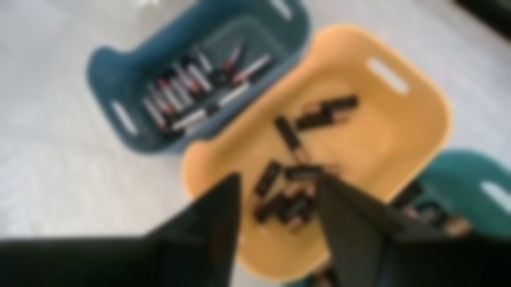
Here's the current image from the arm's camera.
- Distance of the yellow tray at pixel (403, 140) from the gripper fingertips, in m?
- 0.128 m
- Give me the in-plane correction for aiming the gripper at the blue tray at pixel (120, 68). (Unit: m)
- left 0.122 m / up 0.038 m
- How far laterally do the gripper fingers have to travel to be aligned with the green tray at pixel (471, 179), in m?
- right 0.123 m
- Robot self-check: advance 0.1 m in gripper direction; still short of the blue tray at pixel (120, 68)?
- yes
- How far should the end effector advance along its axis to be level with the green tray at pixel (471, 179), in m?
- 0.044 m
